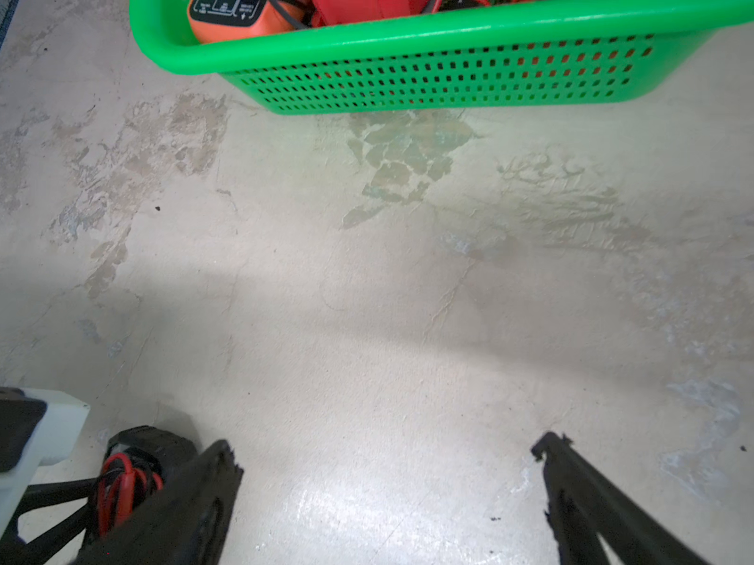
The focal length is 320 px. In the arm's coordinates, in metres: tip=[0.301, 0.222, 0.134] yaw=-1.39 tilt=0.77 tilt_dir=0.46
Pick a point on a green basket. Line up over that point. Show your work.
Green basket: at (548, 52)
Spot straight below the gripper: (435, 415)
Offset right in the image ≈ 0.072 m
Offset up in the image ≈ 0.174 m
Image right, in the arm's axes = (cos(yaw), sin(yaw)) = (cos(-1.39), sin(-1.39)) = (0.180, -0.984)
Image up, in the arm's axes = (-sin(yaw), cos(yaw)) = (0.984, 0.180)
Move = offset right · image right + offset up · image up = 0.072 · (0.180, -0.984) + 0.174 · (0.984, 0.180) = (0.184, -0.040) m
Goal = tip + move = (0.301, 0.222) + (0.184, -0.040) = (0.485, 0.182) m
Length of the move = √(0.184² + (-0.040)²) = 0.188 m
Already lined up (within 0.02 m)? 0.188 ≥ 0.02, so no
